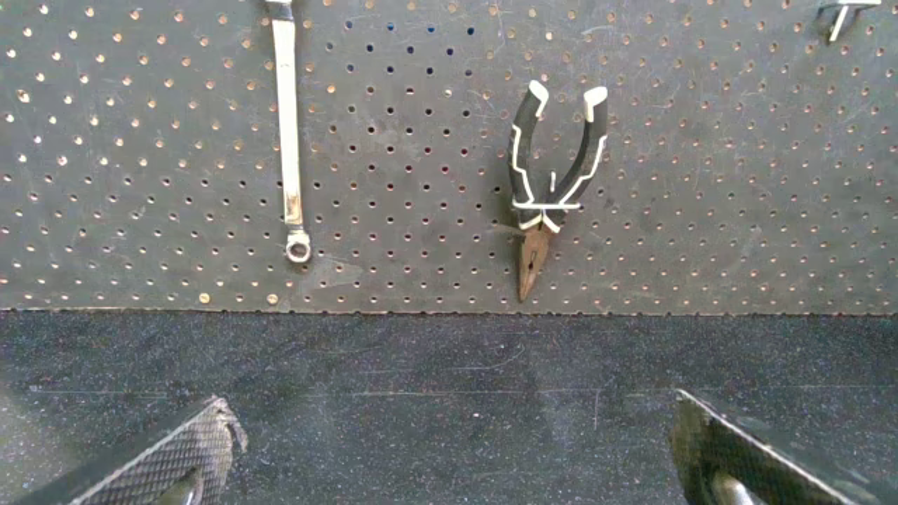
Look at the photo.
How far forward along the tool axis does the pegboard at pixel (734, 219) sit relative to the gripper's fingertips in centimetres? 26.9 cm
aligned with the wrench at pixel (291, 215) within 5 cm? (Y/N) N
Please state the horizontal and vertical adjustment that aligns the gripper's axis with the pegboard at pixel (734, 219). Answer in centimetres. 21.2 cm right, 5.9 cm down
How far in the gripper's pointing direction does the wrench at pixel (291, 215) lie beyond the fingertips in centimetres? 21.4 cm
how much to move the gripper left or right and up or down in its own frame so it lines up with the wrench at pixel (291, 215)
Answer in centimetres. 11.6 cm left, 4.2 cm down
